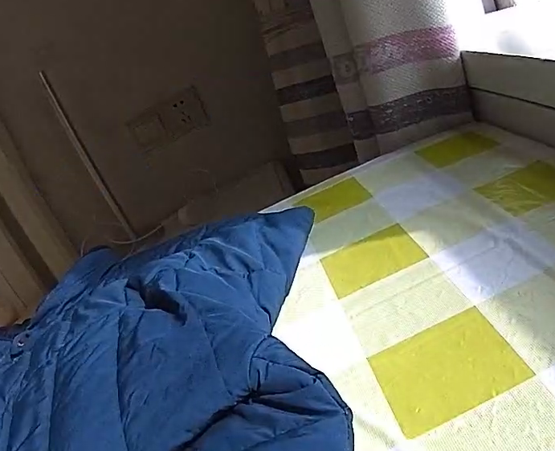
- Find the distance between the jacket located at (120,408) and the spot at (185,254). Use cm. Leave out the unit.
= 13.0
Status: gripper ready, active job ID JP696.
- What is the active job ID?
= The active job ID is JP696.
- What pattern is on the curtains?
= Horizontal stripes
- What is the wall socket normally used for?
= It is used to plug in electrical devices for power.
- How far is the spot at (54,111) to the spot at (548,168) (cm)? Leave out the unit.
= 105.7
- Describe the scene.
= A blue quilted garment lies crumpled beside a yellow-green and white checked cloth covering a flat surface. Striped curtains hang behind it, and bright light comes in from the right. The wall at the back left is in shadow and has a socket on it.
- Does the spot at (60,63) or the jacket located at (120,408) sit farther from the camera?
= spot at (60,63)
